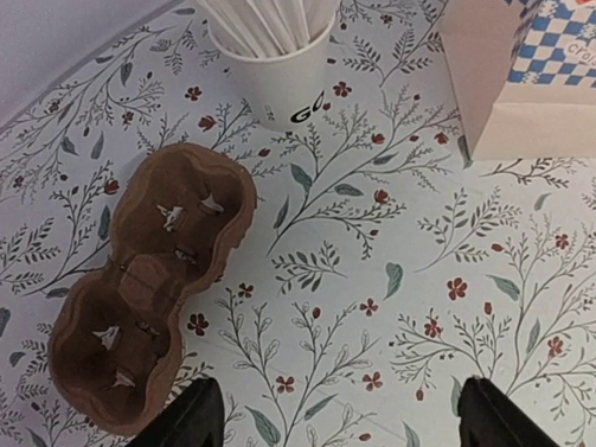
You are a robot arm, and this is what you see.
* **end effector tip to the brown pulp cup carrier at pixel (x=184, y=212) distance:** 0.254 m
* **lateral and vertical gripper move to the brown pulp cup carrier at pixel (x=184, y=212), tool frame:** left: 0.127 m; down: 0.059 m
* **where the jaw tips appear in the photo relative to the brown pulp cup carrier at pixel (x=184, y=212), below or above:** below
